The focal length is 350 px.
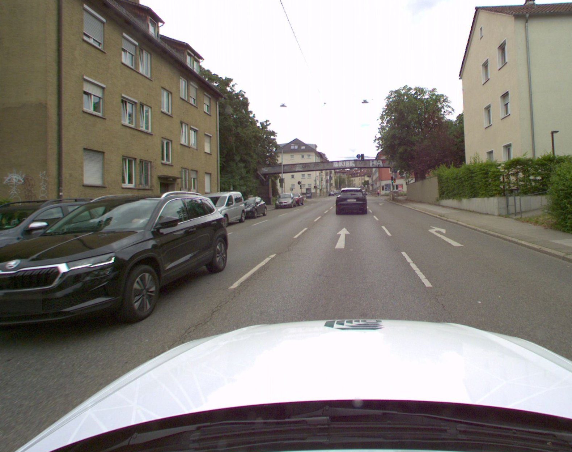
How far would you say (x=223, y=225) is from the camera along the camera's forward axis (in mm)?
7582

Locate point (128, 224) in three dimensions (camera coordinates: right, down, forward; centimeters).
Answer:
(-286, -8, 728)

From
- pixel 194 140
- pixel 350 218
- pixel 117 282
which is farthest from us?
pixel 194 140

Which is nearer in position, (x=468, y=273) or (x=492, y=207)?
(x=468, y=273)

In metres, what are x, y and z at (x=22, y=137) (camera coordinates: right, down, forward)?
(-8.80, -3.09, 13.62)

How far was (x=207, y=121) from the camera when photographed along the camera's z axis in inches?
1040

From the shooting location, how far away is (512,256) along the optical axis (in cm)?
699

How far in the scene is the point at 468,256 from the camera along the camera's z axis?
723 centimetres

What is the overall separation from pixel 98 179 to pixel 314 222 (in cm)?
924

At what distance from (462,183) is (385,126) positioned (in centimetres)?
2405

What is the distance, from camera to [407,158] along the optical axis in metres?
34.6

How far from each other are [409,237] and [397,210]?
14.2m

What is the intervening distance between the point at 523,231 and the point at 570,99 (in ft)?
37.3

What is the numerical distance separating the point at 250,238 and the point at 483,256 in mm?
7816

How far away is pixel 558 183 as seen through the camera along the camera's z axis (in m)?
8.93

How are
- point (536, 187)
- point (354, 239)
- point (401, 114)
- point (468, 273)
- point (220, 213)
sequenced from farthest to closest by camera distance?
1. point (401, 114)
2. point (536, 187)
3. point (354, 239)
4. point (220, 213)
5. point (468, 273)

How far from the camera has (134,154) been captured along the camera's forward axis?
1822 cm

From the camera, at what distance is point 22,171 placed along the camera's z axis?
13.7 m

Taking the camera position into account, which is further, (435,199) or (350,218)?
(435,199)

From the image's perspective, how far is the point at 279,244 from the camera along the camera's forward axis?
10.4 meters

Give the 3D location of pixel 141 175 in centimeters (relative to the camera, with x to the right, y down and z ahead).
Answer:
(-698, -261, 1901)

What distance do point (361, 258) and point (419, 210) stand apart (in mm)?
15925
